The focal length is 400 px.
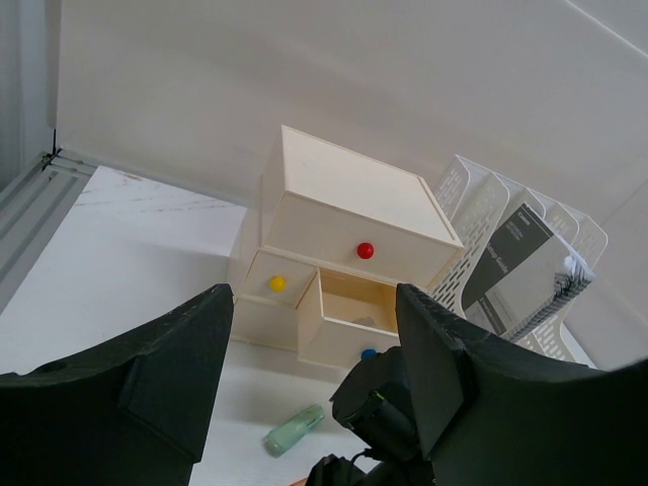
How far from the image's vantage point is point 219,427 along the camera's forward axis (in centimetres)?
43.0

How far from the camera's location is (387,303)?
1.848 feet

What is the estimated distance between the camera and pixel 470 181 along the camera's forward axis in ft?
2.289

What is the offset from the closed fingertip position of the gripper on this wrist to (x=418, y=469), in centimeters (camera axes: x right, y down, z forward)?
(7.0, 13.8, 12.5)

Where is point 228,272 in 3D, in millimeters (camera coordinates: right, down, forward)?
(-148, 36, 597)

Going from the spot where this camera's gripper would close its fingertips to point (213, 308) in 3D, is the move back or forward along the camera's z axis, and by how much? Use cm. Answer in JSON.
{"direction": "back", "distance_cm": 2.5}

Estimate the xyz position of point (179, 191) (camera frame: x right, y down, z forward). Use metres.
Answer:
(-0.269, -0.104, 0.723)

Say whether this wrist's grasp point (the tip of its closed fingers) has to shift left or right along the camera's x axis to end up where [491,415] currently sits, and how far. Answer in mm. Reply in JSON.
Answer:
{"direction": "right", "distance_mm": 32}

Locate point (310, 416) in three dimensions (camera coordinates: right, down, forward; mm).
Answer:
(-20, 203, 476)

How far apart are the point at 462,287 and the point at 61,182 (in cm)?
68.3

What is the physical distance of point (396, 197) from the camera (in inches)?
19.53

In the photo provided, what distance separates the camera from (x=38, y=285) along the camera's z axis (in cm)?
46.5

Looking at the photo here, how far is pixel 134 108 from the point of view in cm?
66.5

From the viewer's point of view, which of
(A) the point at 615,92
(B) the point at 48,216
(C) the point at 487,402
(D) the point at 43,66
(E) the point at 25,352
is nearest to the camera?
(C) the point at 487,402

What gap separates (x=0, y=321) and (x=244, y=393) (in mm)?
272

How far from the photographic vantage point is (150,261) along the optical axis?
1.857ft

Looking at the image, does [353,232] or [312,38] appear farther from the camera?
[312,38]

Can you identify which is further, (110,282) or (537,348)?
(537,348)

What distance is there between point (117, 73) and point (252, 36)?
0.224m

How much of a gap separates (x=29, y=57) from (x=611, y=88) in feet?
3.341

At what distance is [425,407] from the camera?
4.10 inches

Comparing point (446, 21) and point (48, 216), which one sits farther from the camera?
point (446, 21)

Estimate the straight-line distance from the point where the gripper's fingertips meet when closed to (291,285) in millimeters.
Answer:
328

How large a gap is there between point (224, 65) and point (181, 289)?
36.6cm

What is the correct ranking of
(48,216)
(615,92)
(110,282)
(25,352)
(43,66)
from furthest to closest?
(615,92), (43,66), (48,216), (110,282), (25,352)

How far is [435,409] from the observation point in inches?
3.70

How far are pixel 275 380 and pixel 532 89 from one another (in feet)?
2.211
